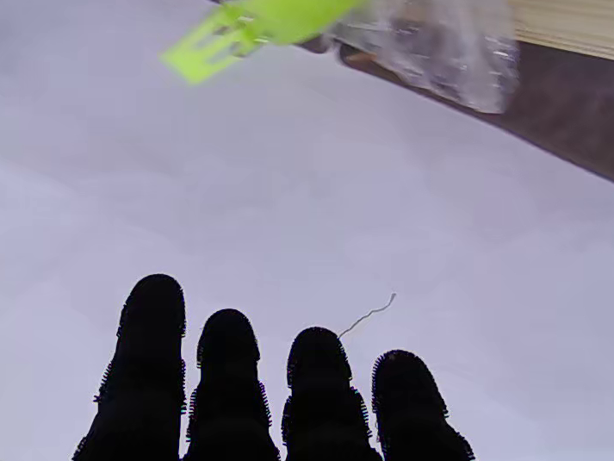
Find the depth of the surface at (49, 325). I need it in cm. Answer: 36.9 centimetres
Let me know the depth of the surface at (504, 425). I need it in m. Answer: 0.381 metres
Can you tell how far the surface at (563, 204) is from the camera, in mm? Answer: 353 millimetres
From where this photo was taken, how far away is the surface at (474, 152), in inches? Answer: 14.0 inches
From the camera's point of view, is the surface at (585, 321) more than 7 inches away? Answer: yep
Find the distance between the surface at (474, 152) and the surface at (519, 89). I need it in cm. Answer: 5.0 centimetres
